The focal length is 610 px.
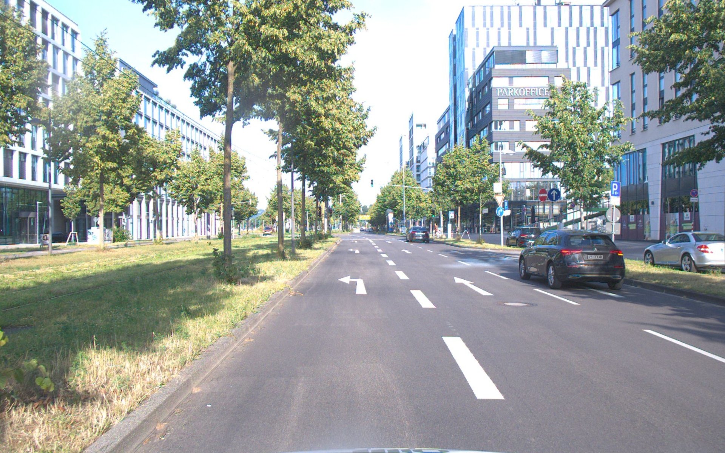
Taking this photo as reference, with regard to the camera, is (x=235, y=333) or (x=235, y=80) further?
(x=235, y=80)

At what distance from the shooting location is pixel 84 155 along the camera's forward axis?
1235 inches

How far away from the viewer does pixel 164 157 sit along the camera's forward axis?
42235 mm

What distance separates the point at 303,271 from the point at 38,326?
8937mm

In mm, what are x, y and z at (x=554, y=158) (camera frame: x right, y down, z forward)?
(7227, -2381, 23612)

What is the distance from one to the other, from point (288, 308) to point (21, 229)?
7260 centimetres

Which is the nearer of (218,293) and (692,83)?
(218,293)

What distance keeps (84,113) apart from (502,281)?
2582 cm

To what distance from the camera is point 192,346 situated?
261 inches

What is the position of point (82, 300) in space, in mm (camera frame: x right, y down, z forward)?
(-5684, 1468, 12126)

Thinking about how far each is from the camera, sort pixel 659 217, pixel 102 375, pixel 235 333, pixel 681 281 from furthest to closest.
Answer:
pixel 659 217 > pixel 681 281 > pixel 235 333 > pixel 102 375

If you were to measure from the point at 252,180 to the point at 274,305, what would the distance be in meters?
48.1

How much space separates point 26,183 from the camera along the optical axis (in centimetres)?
6916

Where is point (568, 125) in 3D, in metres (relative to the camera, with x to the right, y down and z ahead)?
(7.61, -3.54, 23.24)

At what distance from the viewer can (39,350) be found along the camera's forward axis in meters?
6.92

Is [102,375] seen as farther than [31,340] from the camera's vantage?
No

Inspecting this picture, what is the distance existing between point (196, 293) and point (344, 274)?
7425mm

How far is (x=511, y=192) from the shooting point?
44.3 m

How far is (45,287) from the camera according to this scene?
47.8ft

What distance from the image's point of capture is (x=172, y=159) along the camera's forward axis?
136 feet

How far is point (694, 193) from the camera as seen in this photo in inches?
1329

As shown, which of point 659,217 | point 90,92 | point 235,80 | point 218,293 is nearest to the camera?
point 218,293

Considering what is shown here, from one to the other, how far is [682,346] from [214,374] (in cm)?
593
